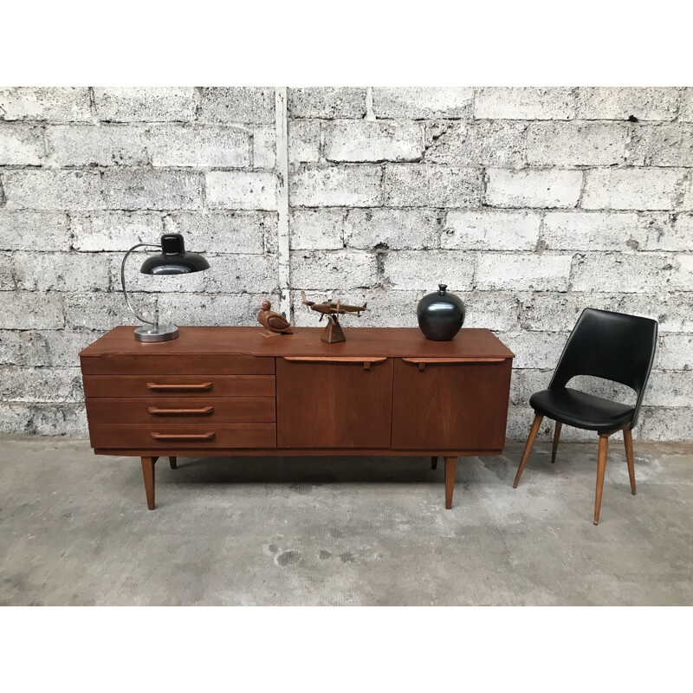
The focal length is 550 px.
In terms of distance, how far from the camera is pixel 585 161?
2.93m

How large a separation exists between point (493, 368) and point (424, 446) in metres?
0.49

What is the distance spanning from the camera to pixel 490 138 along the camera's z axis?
9.53ft

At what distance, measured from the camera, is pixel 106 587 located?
6.97 ft

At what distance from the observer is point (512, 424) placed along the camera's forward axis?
3.31 m

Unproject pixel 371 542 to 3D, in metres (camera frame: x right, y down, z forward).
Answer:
(0.11, 0.85, 2.41)

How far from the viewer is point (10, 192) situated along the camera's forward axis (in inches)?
118

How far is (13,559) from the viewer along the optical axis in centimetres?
228

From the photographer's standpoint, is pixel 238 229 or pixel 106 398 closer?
pixel 106 398

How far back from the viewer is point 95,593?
209 centimetres

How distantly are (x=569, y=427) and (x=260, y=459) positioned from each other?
6.05 ft

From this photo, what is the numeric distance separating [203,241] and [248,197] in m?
0.35

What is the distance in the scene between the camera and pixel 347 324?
3.12m

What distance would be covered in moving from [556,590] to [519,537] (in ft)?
1.11

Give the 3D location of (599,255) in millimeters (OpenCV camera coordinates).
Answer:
(1396, -499, 3057)

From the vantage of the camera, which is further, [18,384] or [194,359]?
[18,384]

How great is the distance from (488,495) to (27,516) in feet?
7.26

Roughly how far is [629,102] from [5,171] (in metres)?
3.29

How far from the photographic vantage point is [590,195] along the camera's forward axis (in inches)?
117

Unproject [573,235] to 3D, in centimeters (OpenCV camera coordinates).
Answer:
(124, -61, 303)

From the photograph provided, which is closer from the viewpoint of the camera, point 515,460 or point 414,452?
point 414,452
